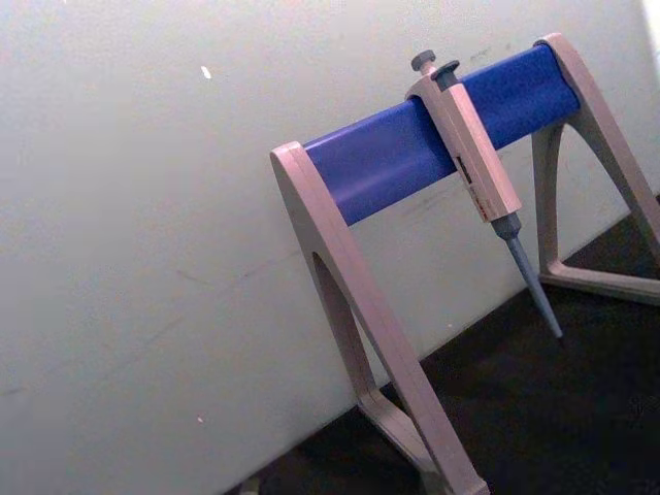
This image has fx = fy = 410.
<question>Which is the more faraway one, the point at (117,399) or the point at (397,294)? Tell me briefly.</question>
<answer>That's the point at (397,294).</answer>
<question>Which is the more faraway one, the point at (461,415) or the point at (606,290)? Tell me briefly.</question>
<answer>That's the point at (606,290).</answer>
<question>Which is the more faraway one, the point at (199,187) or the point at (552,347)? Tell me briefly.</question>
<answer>That's the point at (199,187).</answer>
